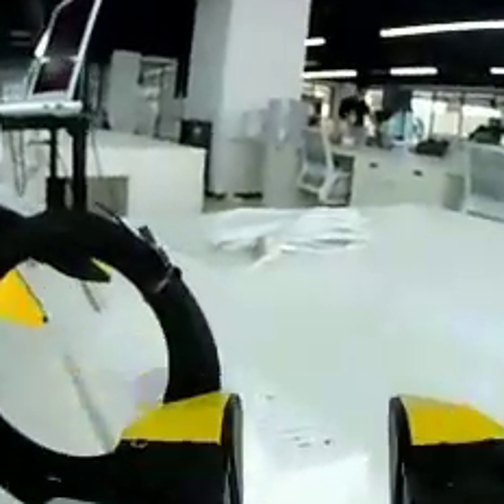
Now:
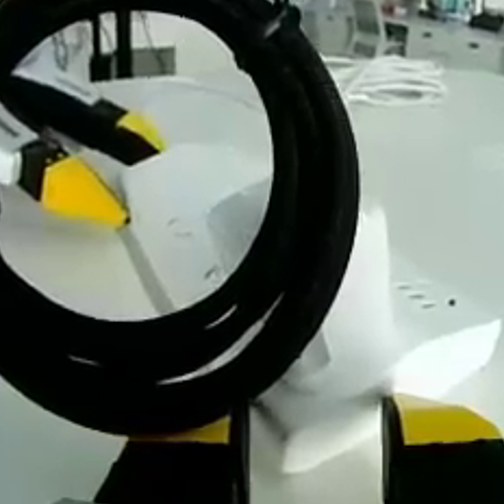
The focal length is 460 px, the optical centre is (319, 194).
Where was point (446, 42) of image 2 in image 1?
[391, 171]
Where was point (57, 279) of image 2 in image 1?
[27, 413]
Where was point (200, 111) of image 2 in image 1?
hidden
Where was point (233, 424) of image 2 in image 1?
on the gripper
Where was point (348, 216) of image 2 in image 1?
moved
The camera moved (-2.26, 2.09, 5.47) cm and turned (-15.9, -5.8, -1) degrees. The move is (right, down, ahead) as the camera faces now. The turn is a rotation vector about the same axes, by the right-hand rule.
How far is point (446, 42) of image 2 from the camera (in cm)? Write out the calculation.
Match in image 1: (391, 171)
Lens distortion: too large to triangulate
Estimated depth ≈ 283.7 cm
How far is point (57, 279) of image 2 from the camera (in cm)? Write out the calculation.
Match in image 1: (27, 413)
Lens distortion: too large to triangulate
Estimated depth ≈ 19.1 cm
